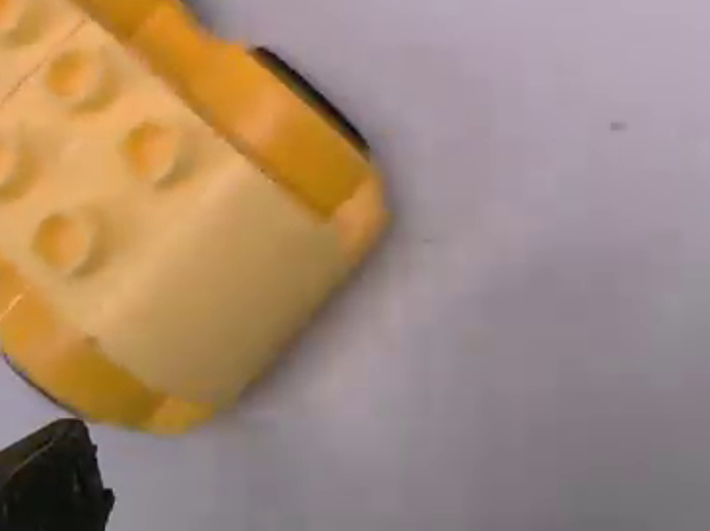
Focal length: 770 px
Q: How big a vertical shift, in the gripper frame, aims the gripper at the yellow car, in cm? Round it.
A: Up by 3 cm.
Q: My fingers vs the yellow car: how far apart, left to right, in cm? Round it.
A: Left by 5 cm.
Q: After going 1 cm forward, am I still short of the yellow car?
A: Yes.
